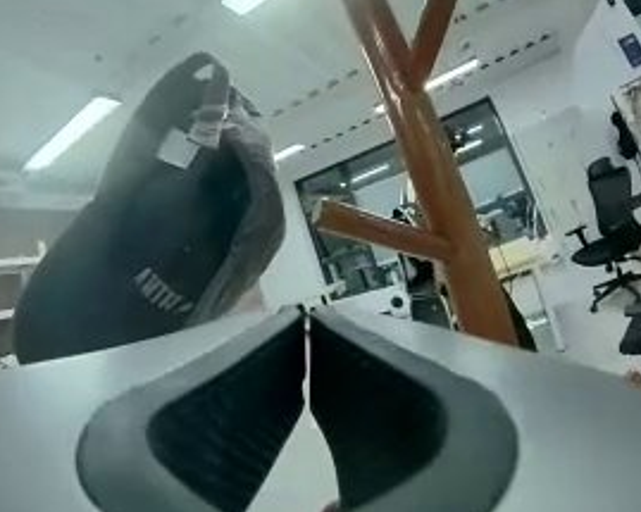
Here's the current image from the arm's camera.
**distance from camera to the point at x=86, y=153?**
313cm

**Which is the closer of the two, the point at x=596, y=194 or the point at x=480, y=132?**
the point at x=596, y=194

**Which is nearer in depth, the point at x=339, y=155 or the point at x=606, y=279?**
the point at x=606, y=279

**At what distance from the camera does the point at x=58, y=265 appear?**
22cm

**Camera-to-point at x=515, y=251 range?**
288cm

